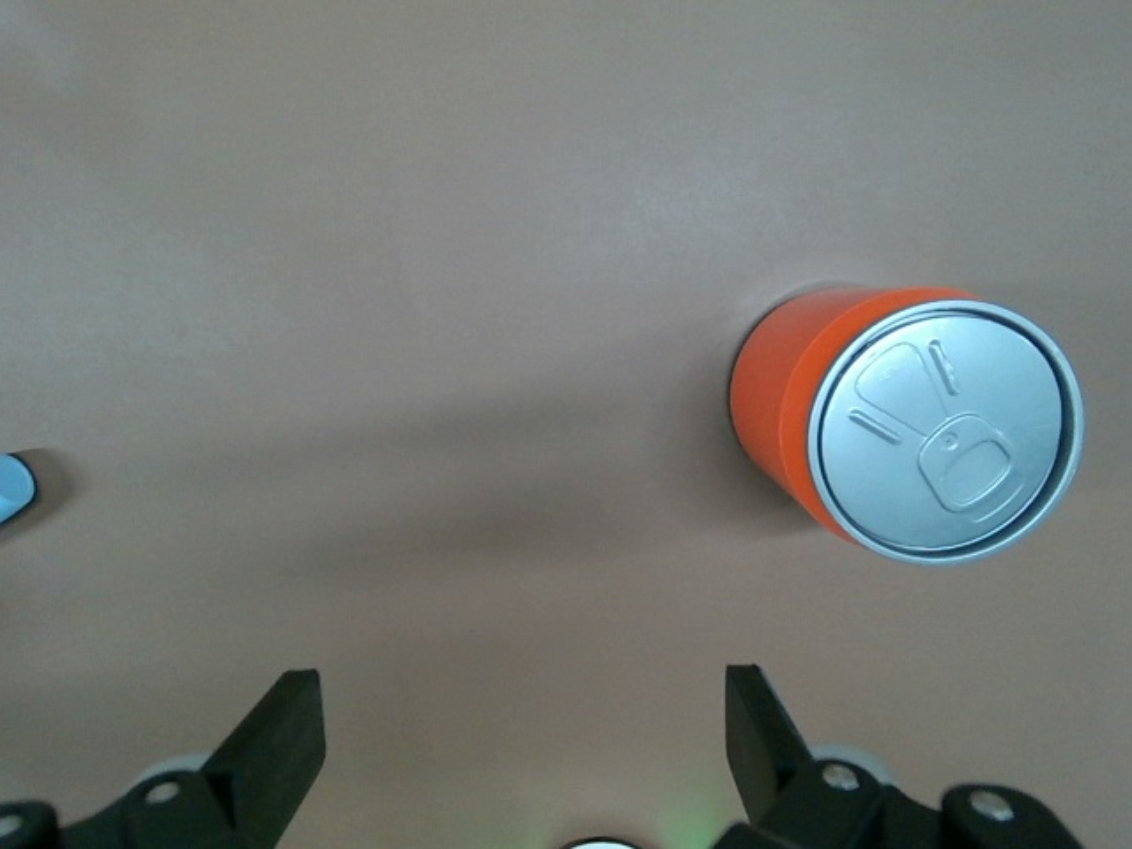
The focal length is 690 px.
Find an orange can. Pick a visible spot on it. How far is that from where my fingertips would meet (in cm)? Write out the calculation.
Where the fingertips would meet: at (525, 676), depth ≈ 16.4 cm
Orange can: at (913, 414), depth ≈ 41.2 cm
Forward = object depth - fingertip depth = 41.2 - 16.4 = 24.8 cm
Right of the fingertips ≈ 21.8 cm
Down from the fingertips ≈ -6.7 cm
Straight-line distance = √(forward² + right² + down²) = √(24.8² + 21.8² + (-6.7)²) = 33.7 cm
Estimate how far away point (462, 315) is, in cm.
61.0
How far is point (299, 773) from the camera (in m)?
0.145
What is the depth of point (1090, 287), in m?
0.581
